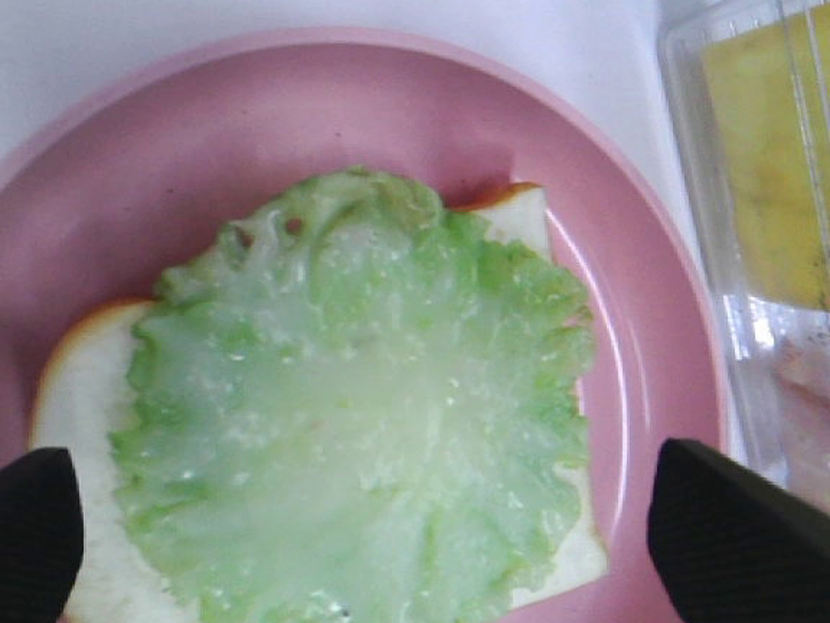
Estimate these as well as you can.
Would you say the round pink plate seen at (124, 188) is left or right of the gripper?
left
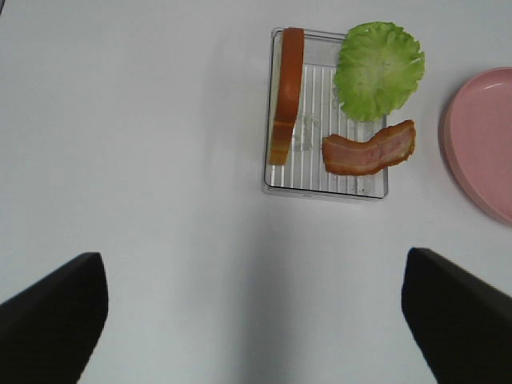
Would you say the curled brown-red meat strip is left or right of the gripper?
right
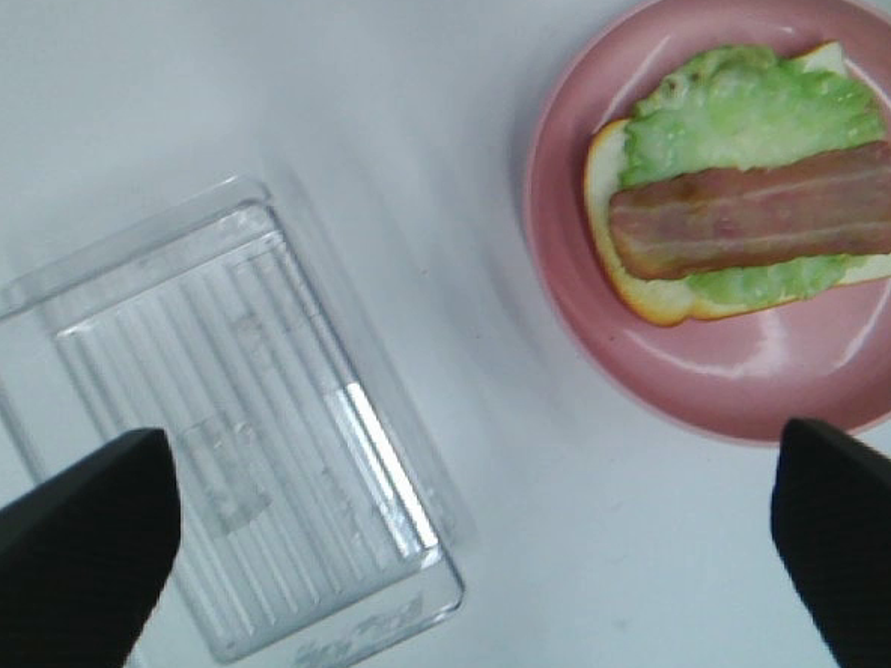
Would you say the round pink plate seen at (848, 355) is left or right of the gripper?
right
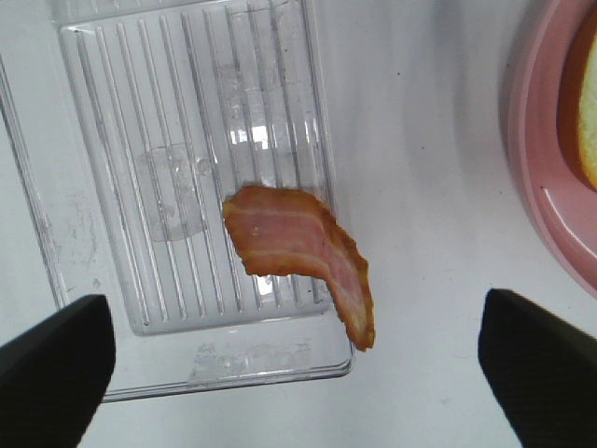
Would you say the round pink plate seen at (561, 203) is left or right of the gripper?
right
